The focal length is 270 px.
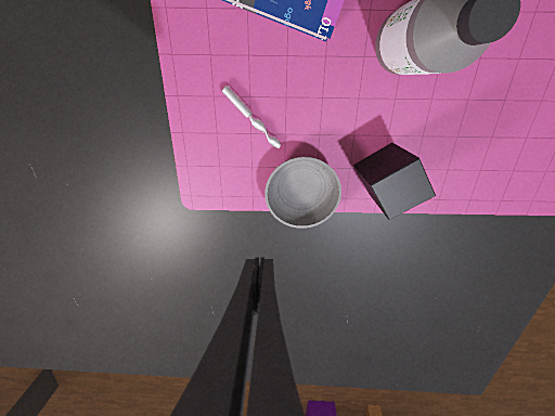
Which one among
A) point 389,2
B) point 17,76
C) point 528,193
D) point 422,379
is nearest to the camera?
point 389,2

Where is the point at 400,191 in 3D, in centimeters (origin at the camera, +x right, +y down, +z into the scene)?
(12.7, -1.7, 27.9)

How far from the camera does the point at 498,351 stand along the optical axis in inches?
19.26

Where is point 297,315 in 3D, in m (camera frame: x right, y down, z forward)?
(0.034, 0.182, 0.457)

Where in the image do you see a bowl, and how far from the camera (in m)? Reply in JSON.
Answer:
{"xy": [302, 192], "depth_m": 0.356}

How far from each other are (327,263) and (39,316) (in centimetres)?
50.0

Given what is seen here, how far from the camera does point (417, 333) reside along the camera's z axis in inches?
18.56

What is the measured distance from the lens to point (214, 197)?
1.198 feet

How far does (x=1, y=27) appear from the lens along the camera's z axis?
0.28m

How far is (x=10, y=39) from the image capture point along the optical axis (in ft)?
0.95

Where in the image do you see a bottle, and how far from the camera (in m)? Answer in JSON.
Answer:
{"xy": [441, 34], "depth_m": 0.191}

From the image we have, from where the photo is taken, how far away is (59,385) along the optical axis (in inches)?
73.02

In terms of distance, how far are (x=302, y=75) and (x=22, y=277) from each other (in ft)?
1.71

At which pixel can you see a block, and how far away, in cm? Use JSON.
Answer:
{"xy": [395, 180], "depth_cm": 27.4}

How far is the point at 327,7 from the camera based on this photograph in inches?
9.92

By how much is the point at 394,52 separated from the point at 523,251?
0.36 metres

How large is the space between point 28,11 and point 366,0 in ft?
1.13

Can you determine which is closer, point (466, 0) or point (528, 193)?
point (466, 0)

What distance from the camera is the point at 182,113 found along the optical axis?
12.56 inches
